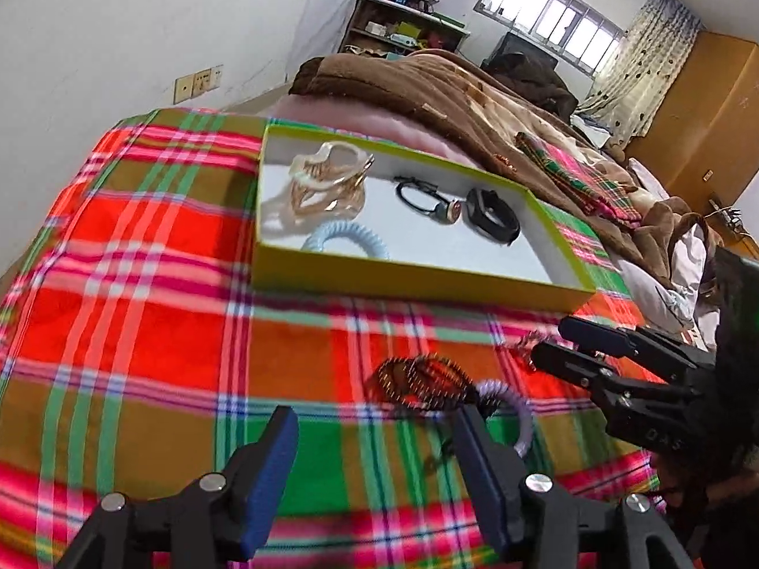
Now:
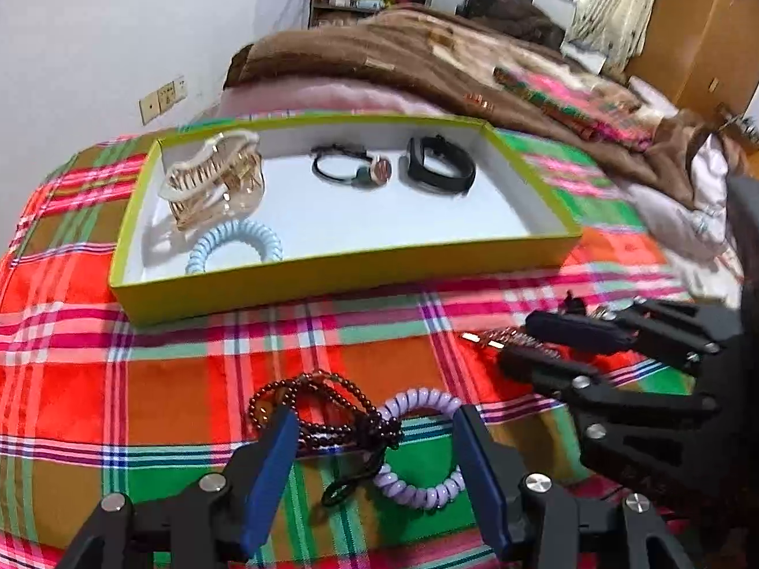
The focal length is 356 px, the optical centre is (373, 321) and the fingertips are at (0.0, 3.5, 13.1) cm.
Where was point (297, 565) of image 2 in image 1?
[413, 509]
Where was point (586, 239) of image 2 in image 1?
[594, 297]
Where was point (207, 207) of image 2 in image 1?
[323, 200]
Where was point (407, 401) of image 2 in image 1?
[488, 388]
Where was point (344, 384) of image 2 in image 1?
[452, 368]
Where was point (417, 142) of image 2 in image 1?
[479, 193]
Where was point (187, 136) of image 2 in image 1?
[295, 132]
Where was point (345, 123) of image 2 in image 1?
[420, 161]
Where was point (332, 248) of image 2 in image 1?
[429, 262]
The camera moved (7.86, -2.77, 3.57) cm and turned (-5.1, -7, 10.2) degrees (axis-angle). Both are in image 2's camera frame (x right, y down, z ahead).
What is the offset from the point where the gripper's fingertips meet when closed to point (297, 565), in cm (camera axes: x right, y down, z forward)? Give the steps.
Same point in image 1: (413, 509)
Lens distortion: too large to triangulate
Depth by eye ≈ 11.2 cm
Right of the camera ≈ -2.9 cm
Down from the camera ≈ 9.4 cm
From the fingertips = (right, down, depth) − fingertips = (-2.9, 9.4, 11.2) − (0.0, 3.5, 13.1) = (-2.9, 5.9, -1.9) cm
Between the fingers? no
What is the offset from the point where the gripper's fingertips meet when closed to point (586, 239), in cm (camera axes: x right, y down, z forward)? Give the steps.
Same point in image 1: (594, 297)
Lens distortion: too large to triangulate
Depth by eye ≈ 25.2 cm
Right of the camera ≈ 17.7 cm
Down from the camera ≈ -6.8 cm
From the fingertips = (right, down, depth) − fingertips = (17.7, -6.8, 25.2) − (0.0, 3.5, 13.1) = (17.7, -10.3, 12.1) cm
Between the fingers? no
